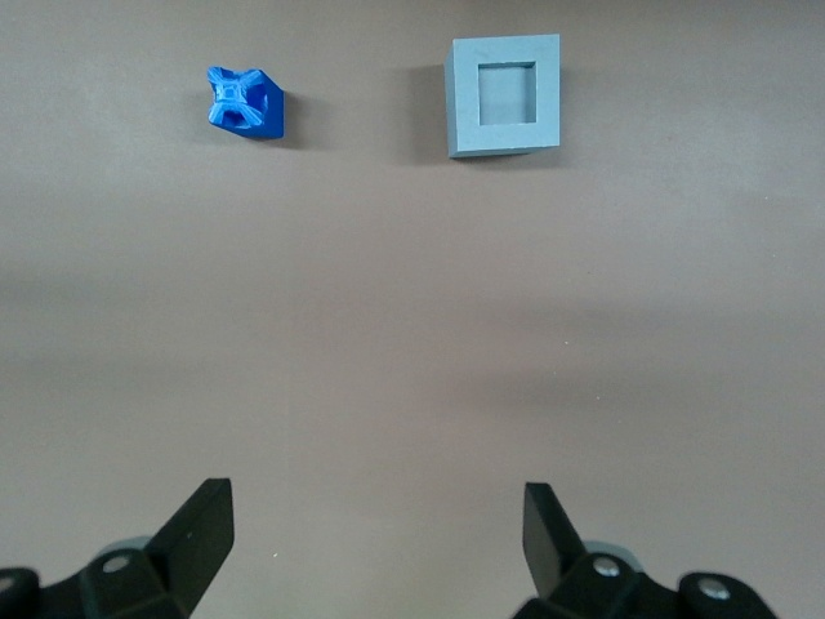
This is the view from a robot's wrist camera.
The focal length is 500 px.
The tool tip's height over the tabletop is 15.0 inches.
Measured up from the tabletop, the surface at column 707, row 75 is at 0.0 inches.
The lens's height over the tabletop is 20.6 inches.
